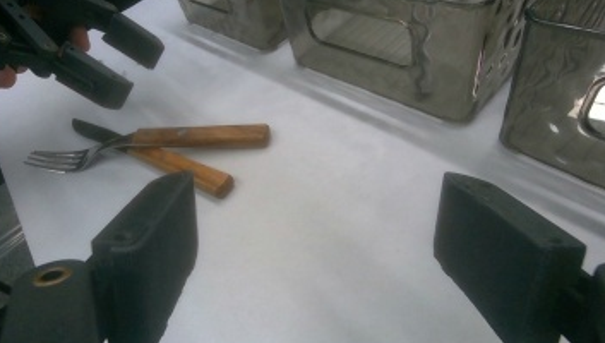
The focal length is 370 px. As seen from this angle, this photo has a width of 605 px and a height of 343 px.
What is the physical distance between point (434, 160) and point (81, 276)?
19.4 cm

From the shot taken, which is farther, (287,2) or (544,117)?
(287,2)

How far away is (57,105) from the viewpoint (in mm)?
353

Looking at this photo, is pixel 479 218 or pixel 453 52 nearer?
pixel 479 218

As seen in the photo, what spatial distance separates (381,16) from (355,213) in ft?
0.362

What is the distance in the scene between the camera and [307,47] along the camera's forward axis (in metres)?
0.278

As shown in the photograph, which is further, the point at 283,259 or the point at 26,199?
the point at 26,199

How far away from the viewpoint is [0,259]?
1117mm

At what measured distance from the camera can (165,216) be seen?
0.245 feet

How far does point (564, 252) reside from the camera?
0.067 m

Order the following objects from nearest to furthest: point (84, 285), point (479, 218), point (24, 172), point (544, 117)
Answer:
point (84, 285) → point (479, 218) → point (544, 117) → point (24, 172)

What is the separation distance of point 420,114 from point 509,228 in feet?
0.580

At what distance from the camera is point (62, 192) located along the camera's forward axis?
268 mm

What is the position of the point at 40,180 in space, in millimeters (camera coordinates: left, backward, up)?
(209, -283, -7)

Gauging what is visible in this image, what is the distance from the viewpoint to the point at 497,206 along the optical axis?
0.265 feet

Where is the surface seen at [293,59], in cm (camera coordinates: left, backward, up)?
(0.8, -31.4, 9.5)

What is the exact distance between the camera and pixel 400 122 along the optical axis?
0.791 feet

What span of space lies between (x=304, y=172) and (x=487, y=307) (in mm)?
157

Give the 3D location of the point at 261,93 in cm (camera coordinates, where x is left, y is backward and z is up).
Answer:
(3.3, -29.3, 6.2)

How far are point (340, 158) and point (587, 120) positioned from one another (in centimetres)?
12.0

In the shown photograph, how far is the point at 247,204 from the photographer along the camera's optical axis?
0.224 meters

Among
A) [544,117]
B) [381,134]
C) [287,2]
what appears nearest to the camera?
[544,117]

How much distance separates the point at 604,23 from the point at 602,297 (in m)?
0.253
